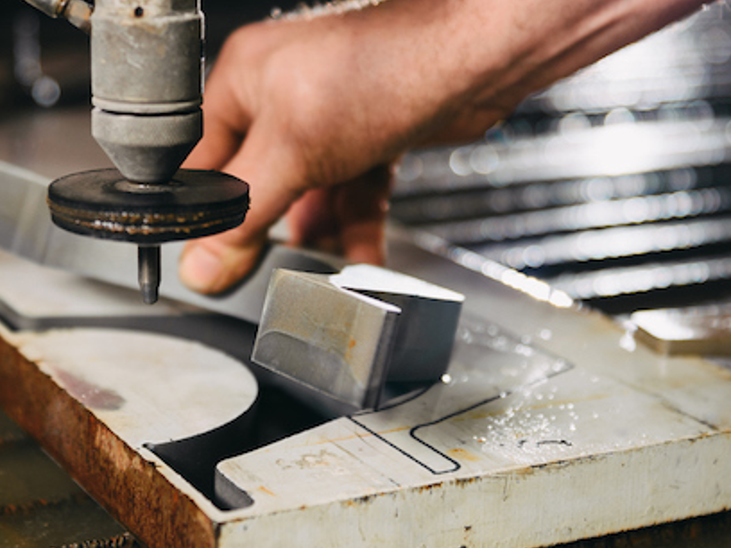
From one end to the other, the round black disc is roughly 0.060 m.
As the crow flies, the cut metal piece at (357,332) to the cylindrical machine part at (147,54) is 0.109 m.
